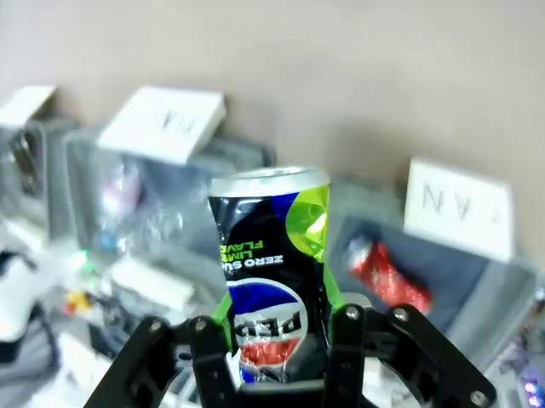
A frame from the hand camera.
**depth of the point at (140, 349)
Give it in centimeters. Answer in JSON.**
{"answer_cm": 9.5}

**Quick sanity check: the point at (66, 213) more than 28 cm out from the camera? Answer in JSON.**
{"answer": true}

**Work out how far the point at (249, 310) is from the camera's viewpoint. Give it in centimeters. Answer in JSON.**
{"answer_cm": 12.4}

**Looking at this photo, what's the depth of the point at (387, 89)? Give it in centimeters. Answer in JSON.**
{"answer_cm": 32.0}

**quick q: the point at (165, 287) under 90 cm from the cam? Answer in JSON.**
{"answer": true}

